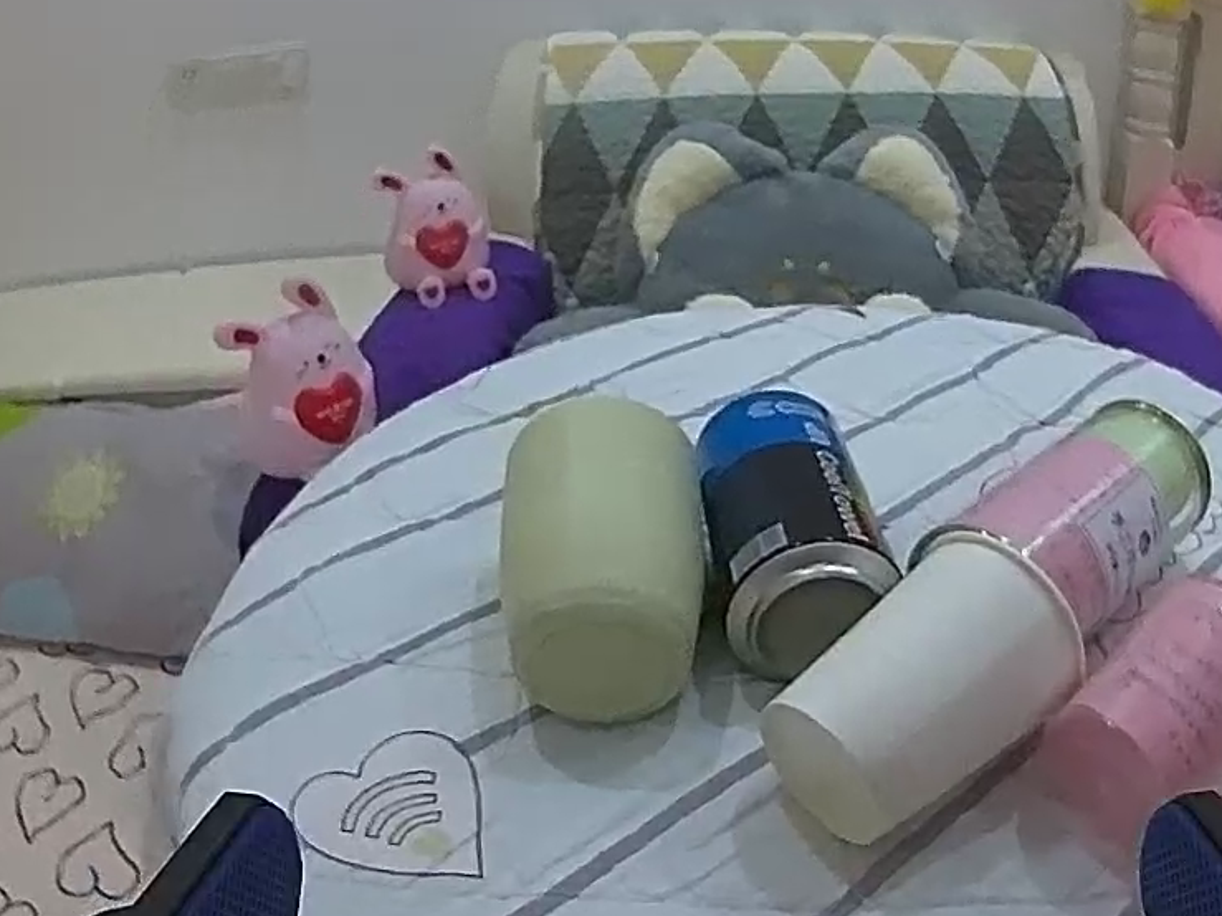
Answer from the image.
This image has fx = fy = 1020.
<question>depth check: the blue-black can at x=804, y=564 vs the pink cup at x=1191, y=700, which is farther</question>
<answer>The blue-black can is the farther one.</answer>
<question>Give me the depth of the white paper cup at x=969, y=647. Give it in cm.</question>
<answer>It's 30 cm away.</answer>
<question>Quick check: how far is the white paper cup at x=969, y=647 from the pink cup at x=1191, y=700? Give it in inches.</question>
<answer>I'd say 3 in.</answer>
